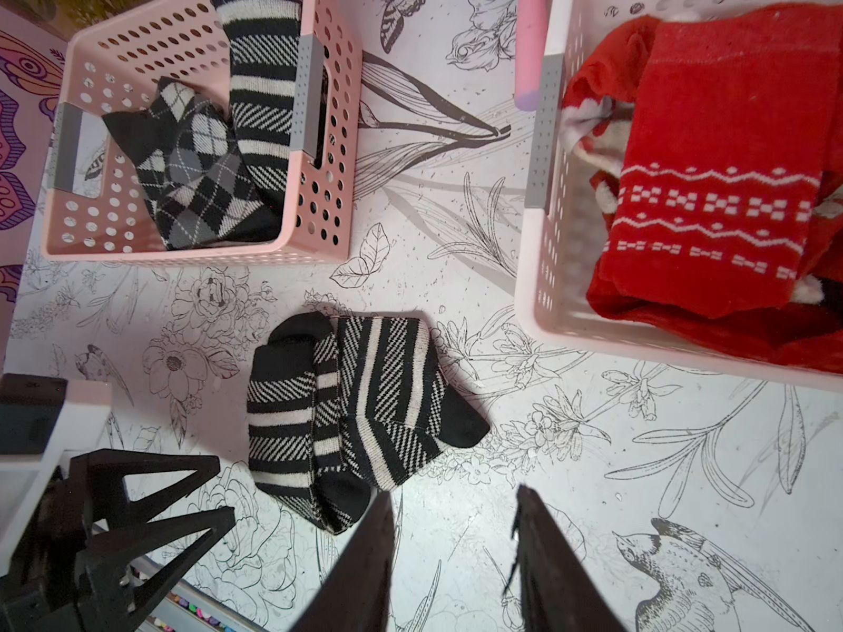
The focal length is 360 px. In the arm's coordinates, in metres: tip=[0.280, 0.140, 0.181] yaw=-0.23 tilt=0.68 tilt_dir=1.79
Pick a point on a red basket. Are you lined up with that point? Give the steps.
Red basket: at (533, 306)
Spot straight below the gripper: (534, 418)
Error right in the image: about 0.012 m
Error up in the image: about 0.064 m
Image right, in the arm's axes = (cos(yaw), sin(yaw)) = (cos(-0.23), sin(-0.23)) = (0.974, -0.228)
Image up, in the arm's axes = (-sin(yaw), cos(yaw)) = (0.228, 0.974)
Move = error right * image right + error up * image up = 0.012 * (0.974, -0.228) + 0.064 * (0.228, 0.974) = (0.026, 0.060) m
New position = tip + move = (0.280, 0.140) + (0.026, 0.060) = (0.306, 0.200) m
Distance to move = sqrt(0.026^2 + 0.060^2) = 0.065 m
Lined up (within 0.02 m)? 0.065 >= 0.02, so no
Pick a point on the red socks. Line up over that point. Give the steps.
Red socks: at (724, 164)
Spot straight below the gripper: (534, 418)
Error right in the image: about 0.101 m
Error up in the image: about 0.123 m
Image right, in the arm's axes = (cos(yaw), sin(yaw)) = (cos(-0.23), sin(-0.23)) = (0.974, -0.228)
Image up, in the arm's axes = (-sin(yaw), cos(yaw)) = (0.228, 0.974)
Move = error right * image right + error up * image up = 0.101 * (0.974, -0.228) + 0.123 * (0.228, 0.974) = (0.126, 0.097) m
New position = tip + move = (0.280, 0.140) + (0.126, 0.097) = (0.406, 0.237) m
Distance to move = sqrt(0.126^2 + 0.097^2) = 0.159 m
Lined up before moving (within 0.02 m)? 0.159 >= 0.02, so no
